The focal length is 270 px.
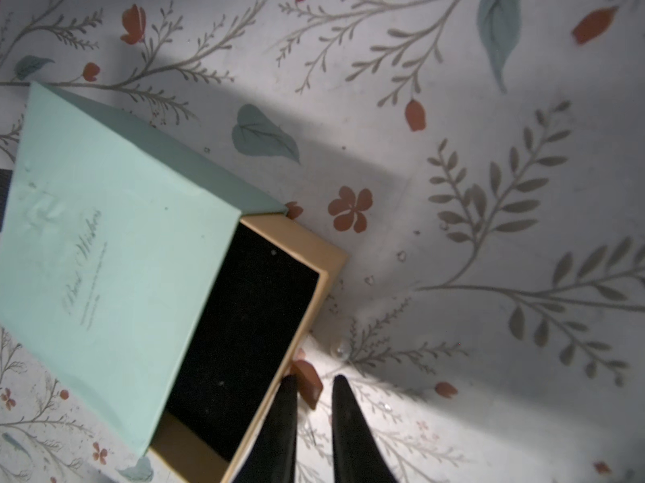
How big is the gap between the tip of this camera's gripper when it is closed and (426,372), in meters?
0.040

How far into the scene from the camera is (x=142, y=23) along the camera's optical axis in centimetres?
11.9

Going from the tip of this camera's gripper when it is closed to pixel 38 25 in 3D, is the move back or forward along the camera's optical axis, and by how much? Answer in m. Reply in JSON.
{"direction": "forward", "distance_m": 0.041}

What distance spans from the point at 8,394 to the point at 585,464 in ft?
0.999

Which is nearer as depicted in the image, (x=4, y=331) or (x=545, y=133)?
(x=545, y=133)

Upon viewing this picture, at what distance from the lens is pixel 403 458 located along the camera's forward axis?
0.346 feet

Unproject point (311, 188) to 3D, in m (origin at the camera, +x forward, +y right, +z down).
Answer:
(0.105, -0.004, -0.019)

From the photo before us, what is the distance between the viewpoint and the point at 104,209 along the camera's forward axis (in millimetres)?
91

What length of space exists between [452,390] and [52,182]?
16.1cm

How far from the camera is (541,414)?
9.2cm

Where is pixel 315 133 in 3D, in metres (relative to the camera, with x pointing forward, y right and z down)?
(0.103, -0.003, -0.039)

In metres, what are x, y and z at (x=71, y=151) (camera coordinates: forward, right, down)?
(0.093, -0.089, -0.030)

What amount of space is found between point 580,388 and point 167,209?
141 millimetres

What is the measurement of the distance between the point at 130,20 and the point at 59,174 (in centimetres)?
7.7

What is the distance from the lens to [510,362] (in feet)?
0.304

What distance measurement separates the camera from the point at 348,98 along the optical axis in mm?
98

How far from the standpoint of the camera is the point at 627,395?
0.279 feet

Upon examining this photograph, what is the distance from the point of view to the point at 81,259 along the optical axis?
96mm

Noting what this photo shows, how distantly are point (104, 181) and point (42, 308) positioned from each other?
0.185 ft

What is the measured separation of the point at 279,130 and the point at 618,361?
0.132 metres

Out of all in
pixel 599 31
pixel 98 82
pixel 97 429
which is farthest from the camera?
pixel 97 429

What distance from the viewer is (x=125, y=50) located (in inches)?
4.84

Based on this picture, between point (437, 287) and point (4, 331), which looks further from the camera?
point (4, 331)

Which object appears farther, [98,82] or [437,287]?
[98,82]

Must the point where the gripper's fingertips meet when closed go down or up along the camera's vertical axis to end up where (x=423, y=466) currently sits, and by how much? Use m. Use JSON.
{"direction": "down", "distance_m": 0.030}

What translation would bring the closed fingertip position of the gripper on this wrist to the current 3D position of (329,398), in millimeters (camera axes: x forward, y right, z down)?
(15, 4, 10)

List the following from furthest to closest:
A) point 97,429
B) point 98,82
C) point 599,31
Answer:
point 97,429 > point 98,82 > point 599,31
